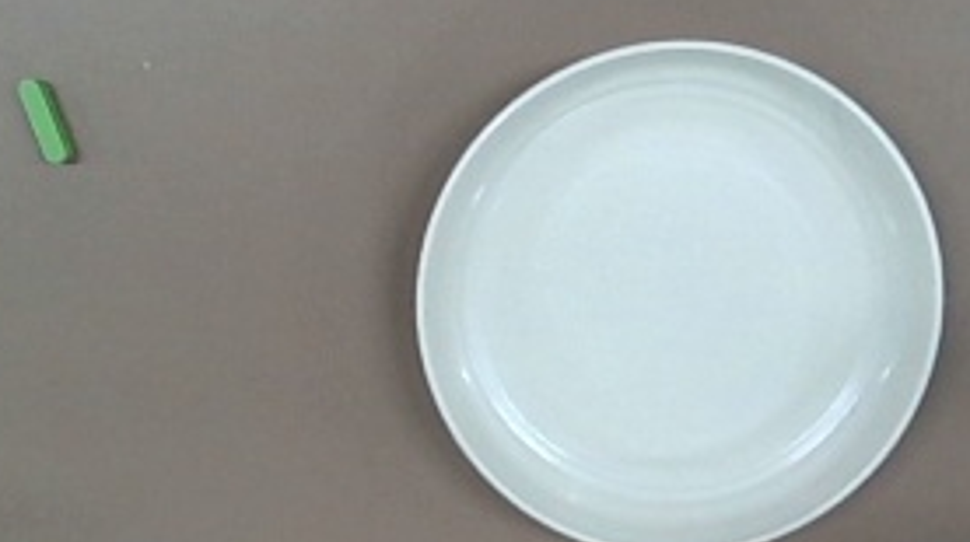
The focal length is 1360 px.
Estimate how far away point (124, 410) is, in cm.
54.5
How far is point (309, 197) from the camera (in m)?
0.53
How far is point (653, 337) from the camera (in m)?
0.53
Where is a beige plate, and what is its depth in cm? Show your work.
Position in the image: (677, 298)
Edge pixels: (414, 300), (943, 300)
Span in pixels = 943 - 414 = 529 px
Physical span ≈ 20.0 cm
Depth = focal length × physical span / span in pixels = 1360 × 20.0 / 529 = 51.4 cm
